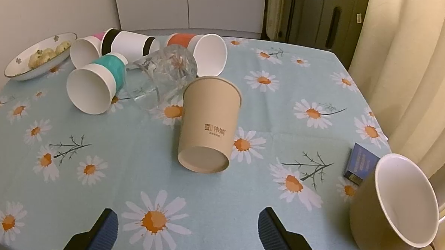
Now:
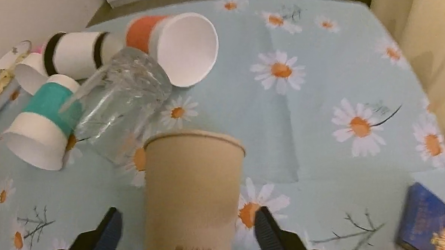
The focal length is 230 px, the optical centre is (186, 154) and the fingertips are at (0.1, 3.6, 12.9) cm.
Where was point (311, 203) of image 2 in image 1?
[280, 143]
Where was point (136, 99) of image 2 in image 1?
[172, 77]
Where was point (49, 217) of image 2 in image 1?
[86, 142]
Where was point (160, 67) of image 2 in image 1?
[194, 59]
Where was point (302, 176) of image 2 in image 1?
[274, 130]
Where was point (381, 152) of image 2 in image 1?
[328, 128]
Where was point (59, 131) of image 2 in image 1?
[115, 84]
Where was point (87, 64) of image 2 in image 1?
[136, 52]
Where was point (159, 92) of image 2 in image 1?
[188, 75]
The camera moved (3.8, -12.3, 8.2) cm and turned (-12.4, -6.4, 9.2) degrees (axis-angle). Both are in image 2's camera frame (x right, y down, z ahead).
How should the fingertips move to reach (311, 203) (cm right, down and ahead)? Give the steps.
Same point in image 1: (280, 143)
Lens distortion: too large to triangulate
Estimated depth ≈ 15.3 cm
Right of the camera ≈ 9.5 cm
Down from the camera ≈ 3.7 cm
From the fingertips = (right, down, depth) − fingertips = (9.5, 3.7, 15.3) − (0.1, 3.6, 12.9) = (9.4, 0.1, 2.4) cm
If I closed now, would that point be between the fingertips? no
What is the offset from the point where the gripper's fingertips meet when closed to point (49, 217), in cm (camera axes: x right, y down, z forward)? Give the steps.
Same point in image 1: (86, 142)
Lens distortion: too large to triangulate
Estimated depth ≈ 20.1 cm
Right of the camera ≈ -14.1 cm
Down from the camera ≈ 6.5 cm
From the fingertips = (right, down, depth) − fingertips = (-14.1, 6.5, 20.1) − (0.1, 3.6, 12.9) = (-14.2, 2.9, 7.2) cm
If I closed now, would that point be between the fingertips? no
